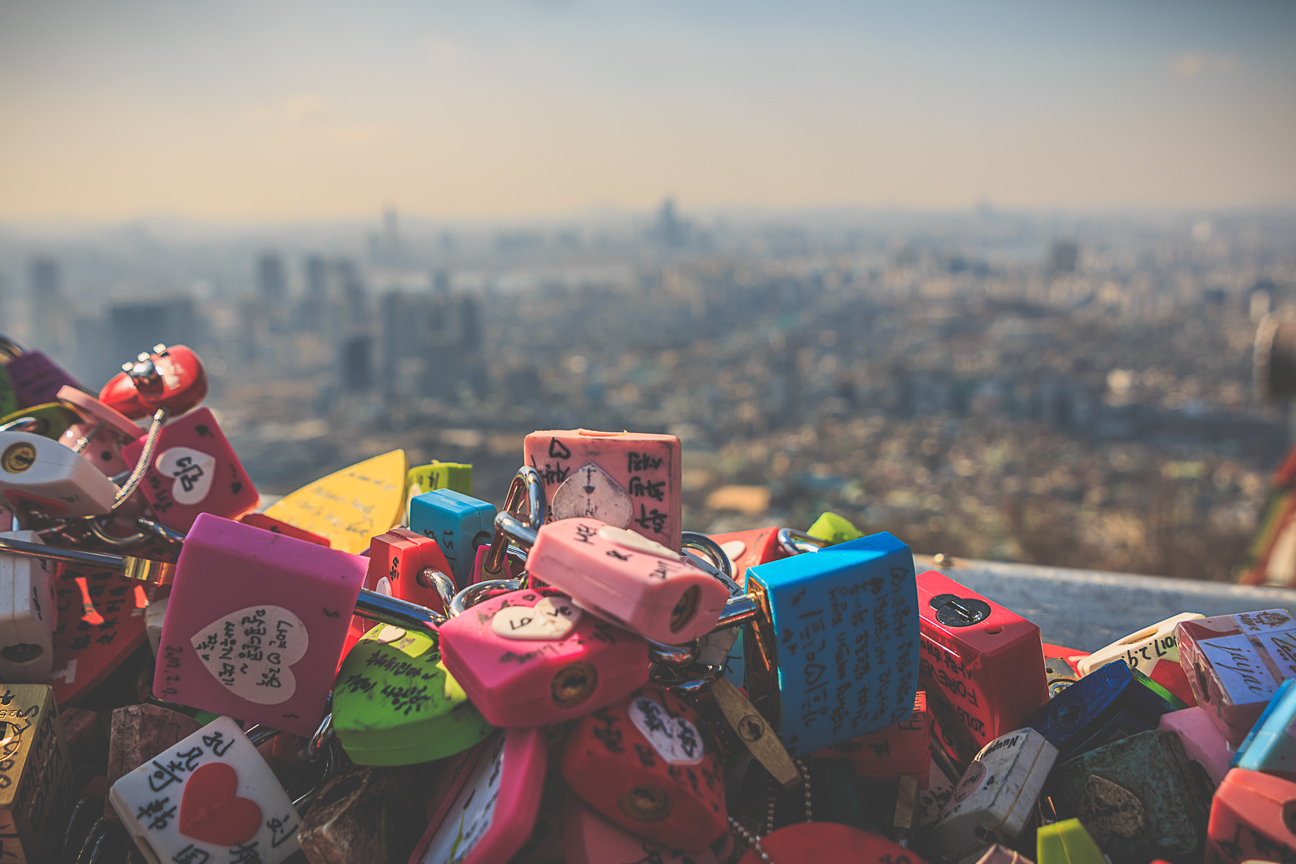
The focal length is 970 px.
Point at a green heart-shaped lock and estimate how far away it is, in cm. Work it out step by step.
Pixel: (402, 702)
Endpoints: (342, 661), (467, 747)
Span in the image = √((467 − 342)² + (747 − 661)²) = 152 px
Physical span ≈ 3.4 cm
Distance = focal length × physical span ÷ span in the image = 970 × 3.4 ÷ 152 = 21.7 cm
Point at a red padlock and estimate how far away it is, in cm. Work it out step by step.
Pixel: (975, 666)
Endpoints: (949, 578), (995, 736)
Span in the image = √((995 − 949)² + (736 − 578)²) = 165 px
Physical span ≈ 4.5 cm
Distance = focal length × physical span ÷ span in the image = 970 × 4.5 ÷ 165 = 26.5 cm
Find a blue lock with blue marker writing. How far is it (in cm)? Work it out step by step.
Pixel: (833, 640)
Endpoints: (800, 754), (867, 537)
Span in the image = √((867 − 800)² + (754 − 537)²) = 227 px
Physical span ≈ 5.6 cm
Distance = focal length × physical span ÷ span in the image = 970 × 5.6 ÷ 227 = 23.9 cm
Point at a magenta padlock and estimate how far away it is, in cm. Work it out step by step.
Pixel: (539, 658)
Endpoints: (441, 648), (645, 669)
Span in the image = √((645 − 441)² + (669 − 648)²) = 205 px
Physical span ≈ 4.5 cm
Distance = focal length × physical span ÷ span in the image = 970 × 4.5 ÷ 205 = 21.3 cm
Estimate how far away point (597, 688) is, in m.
0.211
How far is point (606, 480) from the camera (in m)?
0.255
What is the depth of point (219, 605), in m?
0.233
